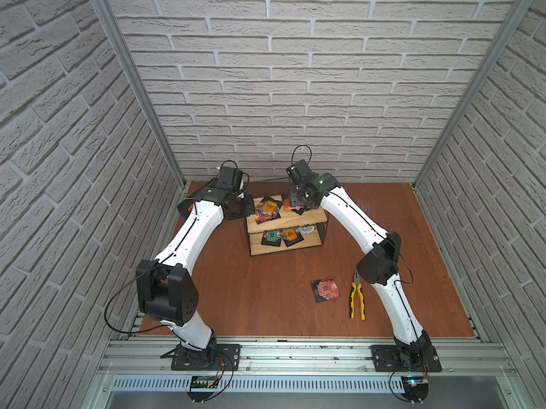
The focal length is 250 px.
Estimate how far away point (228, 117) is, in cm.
99.6
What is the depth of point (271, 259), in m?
0.97
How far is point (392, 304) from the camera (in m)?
0.63
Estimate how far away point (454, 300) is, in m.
0.87
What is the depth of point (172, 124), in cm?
101.9
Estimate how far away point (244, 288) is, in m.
0.90
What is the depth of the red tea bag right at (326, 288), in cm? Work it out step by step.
Opposite edges: (314, 292), (338, 285)
True size ~ 9.1 cm
Size in the image = sqrt((338 - 314)**2 + (292 - 285)**2) = 25 px
Distance from the camera = focal length * true size / size in the image = 250 * 9.1 / 25 = 91.0 cm
